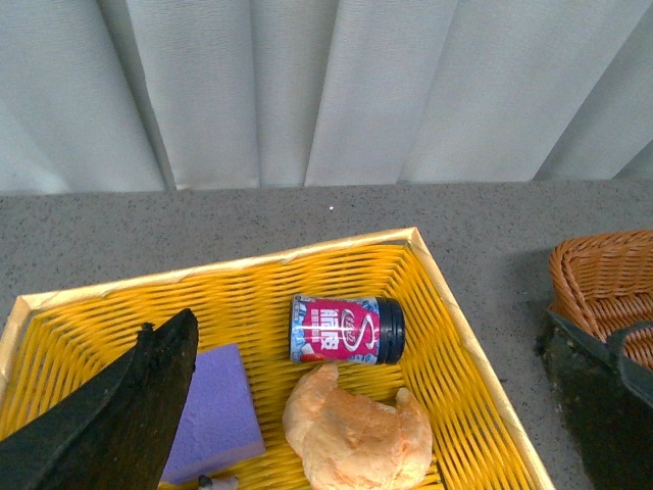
Q1. Is the spot at (144,163) nearer to the camera than the yellow basket at (449,305), or the other way round?
A1. the yellow basket at (449,305)

Q2. Is the spot at (127,68) nearer to the camera than the spot at (334,395), or the other way round?
A2. the spot at (334,395)

Q3. Is the spot at (170,462) nearer to the camera than the spot at (459,104), or the other way round?
A3. the spot at (170,462)

Q4. Is the spot at (403,193) nearer to the camera than the spot at (377,259), or the other way round?
A4. the spot at (377,259)

Q5. Give me the direct distance from the yellow basket at (449,305) to the spot at (127,68). A rough figure will do.
A5. 292 millimetres

Q6. Distance of the spot at (403,193) relative to the spot at (170,462)? A rough figure will do.
A6. 329 millimetres

